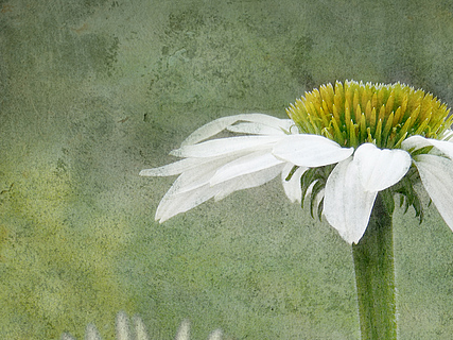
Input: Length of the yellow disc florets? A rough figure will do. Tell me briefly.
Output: At its longest, the yellow disc florets measures roughly 3 centimeters.
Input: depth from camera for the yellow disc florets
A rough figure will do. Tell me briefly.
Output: The estimated depth of the yellow disc florets from the camera is 22 centimeters.
